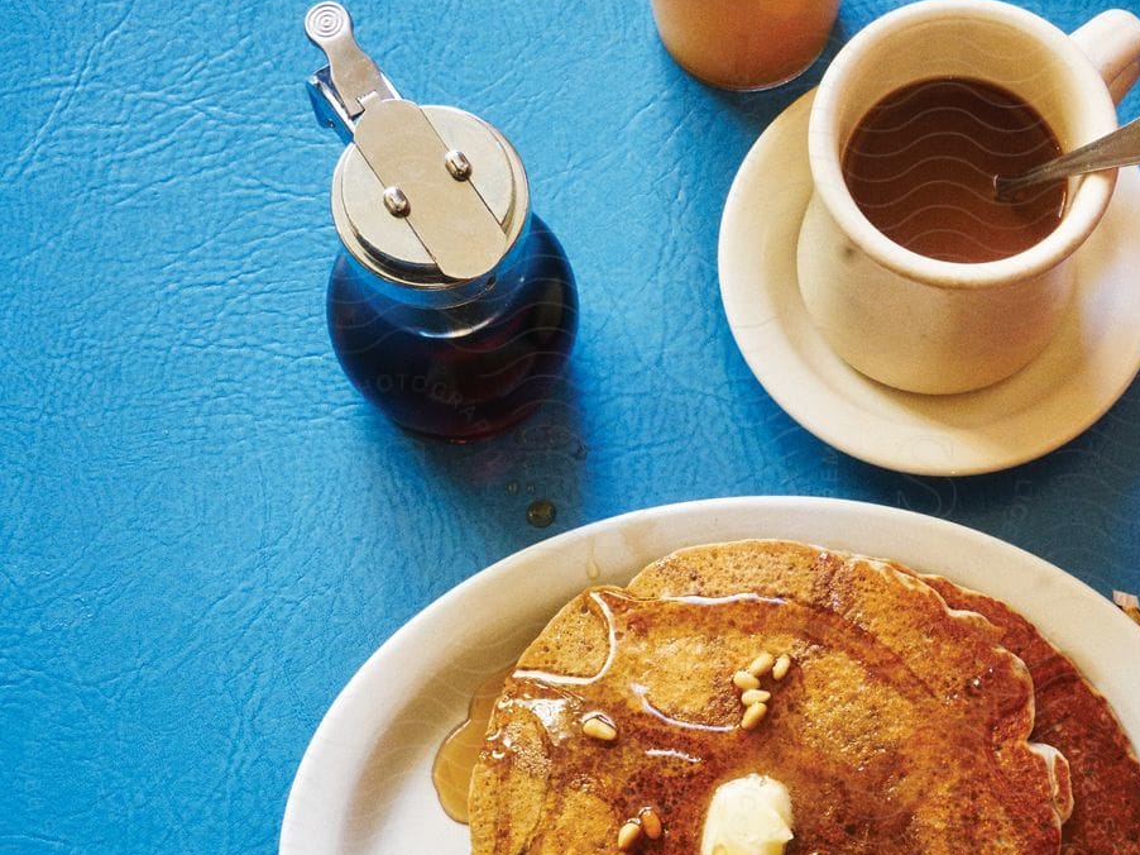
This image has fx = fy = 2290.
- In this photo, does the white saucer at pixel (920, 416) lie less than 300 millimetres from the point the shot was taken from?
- No.
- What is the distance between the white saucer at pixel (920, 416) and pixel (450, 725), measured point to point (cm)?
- The distance is about 17.6 centimetres.
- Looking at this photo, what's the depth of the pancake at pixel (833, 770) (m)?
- Somewhere near 0.684 metres.
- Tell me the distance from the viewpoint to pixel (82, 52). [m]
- Depth: 0.777 metres.
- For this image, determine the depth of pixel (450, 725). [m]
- Close to 0.714 metres.
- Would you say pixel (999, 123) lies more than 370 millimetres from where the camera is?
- Yes.
